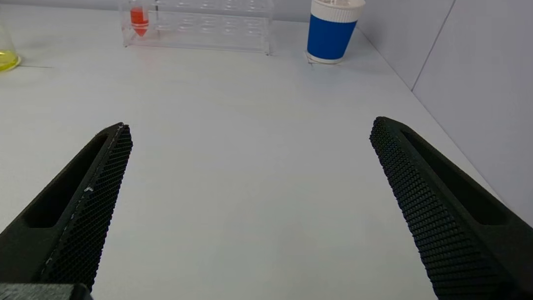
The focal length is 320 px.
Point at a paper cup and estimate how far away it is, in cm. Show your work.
Position in the image: (334, 17)
Endpoints: (332, 63), (338, 5)
Span in pixels = sqrt((338 - 332)^2 + (63 - 5)^2) = 58 px
Actual span: about 8.8 cm
Distance = focal length * actual span / span in pixels = 320 * 8.8 / 58 = 48.6 cm
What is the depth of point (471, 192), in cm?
8.4
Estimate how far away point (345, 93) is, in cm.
43.5
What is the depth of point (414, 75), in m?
0.447
